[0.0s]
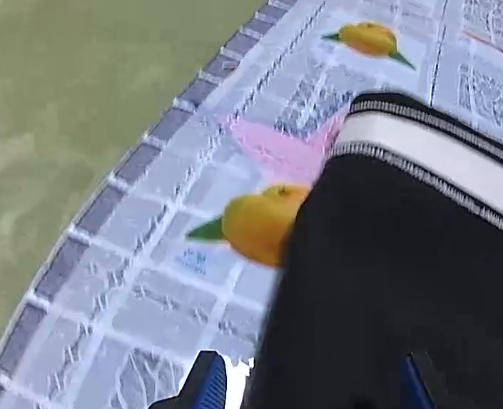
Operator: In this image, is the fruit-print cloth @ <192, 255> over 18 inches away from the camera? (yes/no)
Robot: no
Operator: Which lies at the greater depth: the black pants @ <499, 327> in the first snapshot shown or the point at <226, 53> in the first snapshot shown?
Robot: point at <226, 53> in the first snapshot shown
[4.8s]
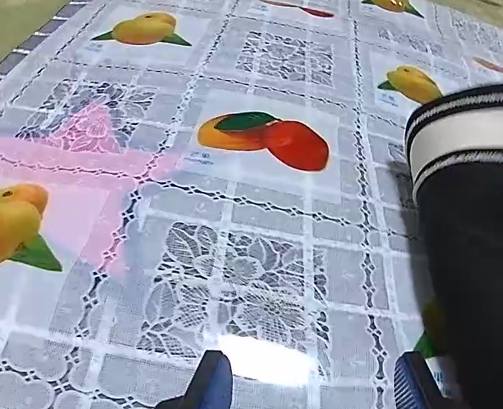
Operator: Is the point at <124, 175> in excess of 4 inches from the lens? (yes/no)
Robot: yes
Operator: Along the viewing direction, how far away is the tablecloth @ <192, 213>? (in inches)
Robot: 8.7
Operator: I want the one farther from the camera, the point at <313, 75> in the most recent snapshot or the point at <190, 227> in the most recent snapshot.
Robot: point at <313, 75> in the most recent snapshot
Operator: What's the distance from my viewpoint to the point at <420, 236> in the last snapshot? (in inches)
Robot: 9.2
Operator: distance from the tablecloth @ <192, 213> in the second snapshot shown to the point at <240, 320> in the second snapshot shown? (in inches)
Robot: 2.6
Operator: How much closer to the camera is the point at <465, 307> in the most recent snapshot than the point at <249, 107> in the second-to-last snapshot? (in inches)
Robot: 4.6
